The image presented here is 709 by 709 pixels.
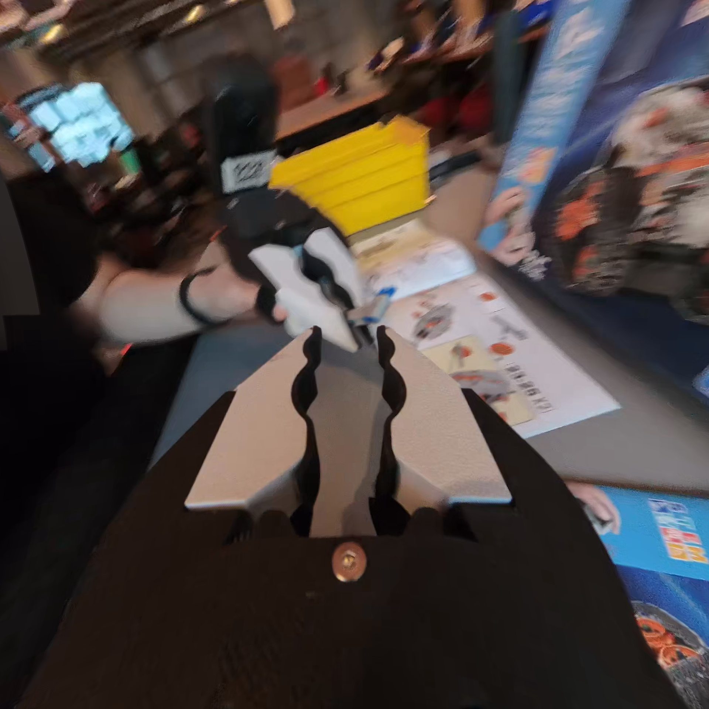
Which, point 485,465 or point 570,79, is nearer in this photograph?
point 485,465

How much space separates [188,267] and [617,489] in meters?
3.354

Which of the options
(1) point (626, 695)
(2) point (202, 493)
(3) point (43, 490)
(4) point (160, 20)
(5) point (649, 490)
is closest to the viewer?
(1) point (626, 695)

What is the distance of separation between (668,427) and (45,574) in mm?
398

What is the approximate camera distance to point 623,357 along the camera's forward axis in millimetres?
206

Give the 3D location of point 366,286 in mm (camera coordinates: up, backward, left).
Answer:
(77, -333, -14)

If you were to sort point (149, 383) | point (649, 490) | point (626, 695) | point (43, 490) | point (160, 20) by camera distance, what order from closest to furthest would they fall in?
point (626, 695) < point (649, 490) < point (43, 490) < point (149, 383) < point (160, 20)

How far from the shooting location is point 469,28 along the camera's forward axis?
2576mm

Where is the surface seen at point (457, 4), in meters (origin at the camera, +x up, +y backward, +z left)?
(2.956, -2.516, -0.870)

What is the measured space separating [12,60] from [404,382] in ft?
23.678

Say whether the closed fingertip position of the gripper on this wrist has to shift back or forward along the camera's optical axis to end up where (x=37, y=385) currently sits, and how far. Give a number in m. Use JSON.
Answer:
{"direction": "forward", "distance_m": 0.120}

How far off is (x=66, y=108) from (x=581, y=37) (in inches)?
267.98

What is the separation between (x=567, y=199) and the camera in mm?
216

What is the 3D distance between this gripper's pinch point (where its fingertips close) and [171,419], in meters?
0.250

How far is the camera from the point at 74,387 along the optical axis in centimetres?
30.8

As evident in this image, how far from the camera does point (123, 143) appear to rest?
4.544 m

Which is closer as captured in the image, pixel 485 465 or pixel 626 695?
pixel 626 695

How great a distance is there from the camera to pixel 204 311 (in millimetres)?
305

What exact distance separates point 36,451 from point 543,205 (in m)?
0.489

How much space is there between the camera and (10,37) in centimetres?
392.8

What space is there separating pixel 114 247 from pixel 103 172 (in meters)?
3.061

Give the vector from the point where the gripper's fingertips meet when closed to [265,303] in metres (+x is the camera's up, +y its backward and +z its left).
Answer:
(0.026, -0.079, 0.068)

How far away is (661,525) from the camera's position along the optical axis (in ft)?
0.452

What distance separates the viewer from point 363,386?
10.11 inches

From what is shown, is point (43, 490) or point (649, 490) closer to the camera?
point (649, 490)

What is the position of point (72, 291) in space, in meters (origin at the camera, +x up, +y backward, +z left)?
(0.069, -0.329, 0.311)

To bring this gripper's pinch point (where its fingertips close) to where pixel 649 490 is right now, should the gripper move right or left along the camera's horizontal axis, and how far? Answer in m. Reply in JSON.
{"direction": "right", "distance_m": 0.153}
